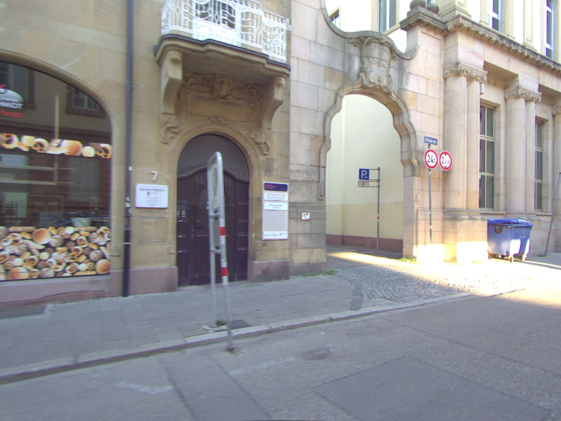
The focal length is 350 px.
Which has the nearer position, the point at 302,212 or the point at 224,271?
the point at 224,271

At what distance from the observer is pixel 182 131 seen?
6522 mm

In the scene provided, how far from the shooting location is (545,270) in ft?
31.3

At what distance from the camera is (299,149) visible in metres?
8.36

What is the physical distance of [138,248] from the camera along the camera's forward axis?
6165 mm

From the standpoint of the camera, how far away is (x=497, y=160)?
1278cm

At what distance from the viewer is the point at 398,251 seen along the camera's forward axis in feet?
39.6

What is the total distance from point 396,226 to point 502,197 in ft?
14.0

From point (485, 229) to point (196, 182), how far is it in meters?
9.89

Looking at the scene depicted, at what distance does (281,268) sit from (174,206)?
2.59 meters

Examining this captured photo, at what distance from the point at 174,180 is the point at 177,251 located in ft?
4.42

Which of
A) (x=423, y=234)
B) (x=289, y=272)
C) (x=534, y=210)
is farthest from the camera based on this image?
(x=534, y=210)

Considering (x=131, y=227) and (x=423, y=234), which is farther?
(x=423, y=234)

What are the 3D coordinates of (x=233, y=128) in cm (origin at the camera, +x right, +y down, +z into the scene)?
(-96, -162, 714)

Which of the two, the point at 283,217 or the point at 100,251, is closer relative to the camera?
the point at 100,251

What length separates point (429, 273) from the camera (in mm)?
8723

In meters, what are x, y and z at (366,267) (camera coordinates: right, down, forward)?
(2.28, 1.45, 9.09)

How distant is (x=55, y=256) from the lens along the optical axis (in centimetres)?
576

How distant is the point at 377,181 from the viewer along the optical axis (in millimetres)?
13283

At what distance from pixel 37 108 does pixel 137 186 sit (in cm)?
404

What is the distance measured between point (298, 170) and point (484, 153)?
9.04 metres

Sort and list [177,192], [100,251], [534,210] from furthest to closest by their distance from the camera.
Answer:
1. [534,210]
2. [177,192]
3. [100,251]

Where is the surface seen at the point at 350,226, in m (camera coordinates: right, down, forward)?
(2.99, 0.65, 14.65)
